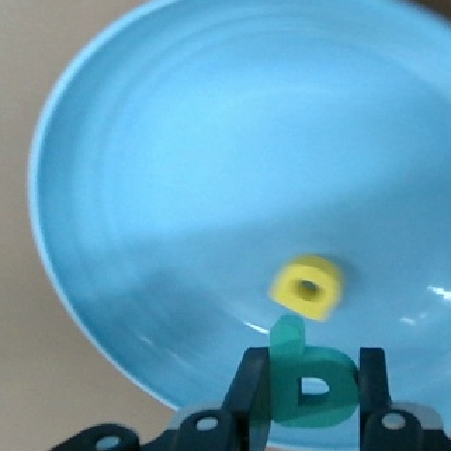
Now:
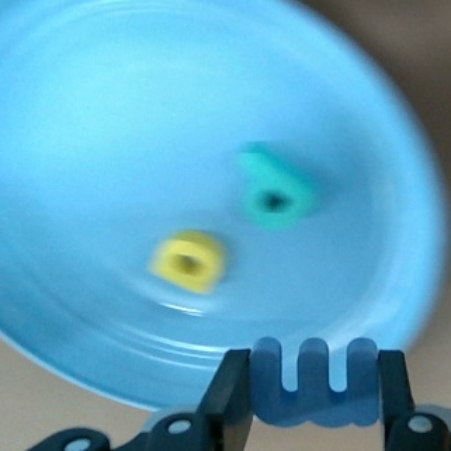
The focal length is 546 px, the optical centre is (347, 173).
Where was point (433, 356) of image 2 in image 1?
out of view
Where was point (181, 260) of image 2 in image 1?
[301, 286]
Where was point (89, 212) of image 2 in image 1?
[206, 240]
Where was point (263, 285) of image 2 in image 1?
[381, 310]
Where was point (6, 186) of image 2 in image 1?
[128, 216]
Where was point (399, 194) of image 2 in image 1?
out of view
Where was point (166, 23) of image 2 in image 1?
[292, 45]
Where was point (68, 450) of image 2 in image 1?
on the gripper
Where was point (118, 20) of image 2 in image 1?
[245, 45]
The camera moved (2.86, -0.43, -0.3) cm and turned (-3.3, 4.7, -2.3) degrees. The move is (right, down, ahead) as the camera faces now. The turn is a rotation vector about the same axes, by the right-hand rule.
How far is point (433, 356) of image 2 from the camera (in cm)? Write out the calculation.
Match in image 1: out of view, so can't triangulate
Depth by eye ≈ 24.7 cm
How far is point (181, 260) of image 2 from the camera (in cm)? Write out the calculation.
Match in image 1: (301, 286)
Lens distortion: small
With the camera's turn undone = (301, 286) rotated by (3.3, -4.7, 2.3) degrees = (252, 252)
Shift in x = 252 − 181 = 71 px
Pixels from centre = 252 − 347 = -95 px
Depth = (focal length × move right − pixels from centre × move ahead) ÷ shift = (546 × 2.86 − (-95) × (-0.3)) ÷ 71 = (1561.56 − 28.5) ÷ 71 = 1533.06 ÷ 71 = 21.6 cm
